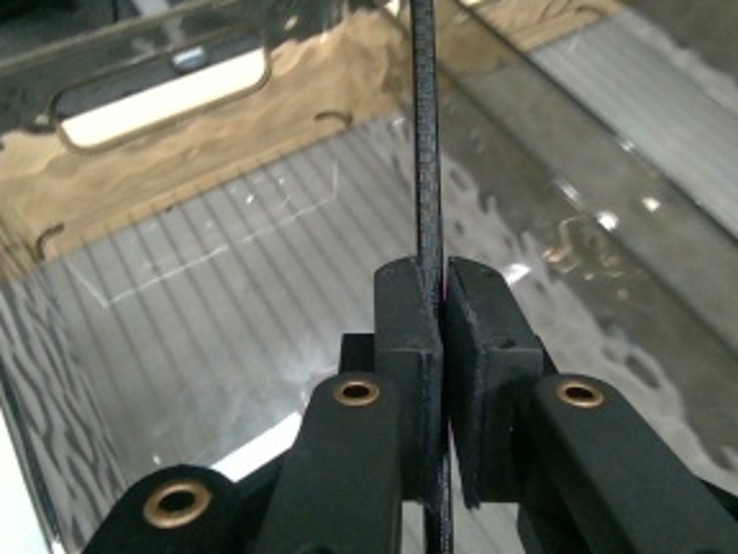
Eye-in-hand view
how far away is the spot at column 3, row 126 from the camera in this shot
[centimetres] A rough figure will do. 19
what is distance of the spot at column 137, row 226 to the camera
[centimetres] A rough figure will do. 23
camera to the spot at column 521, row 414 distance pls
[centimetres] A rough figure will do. 8
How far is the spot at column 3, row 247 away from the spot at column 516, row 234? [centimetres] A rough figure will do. 17
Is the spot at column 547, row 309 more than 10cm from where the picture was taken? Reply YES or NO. YES
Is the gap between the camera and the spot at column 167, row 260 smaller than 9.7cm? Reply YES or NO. NO
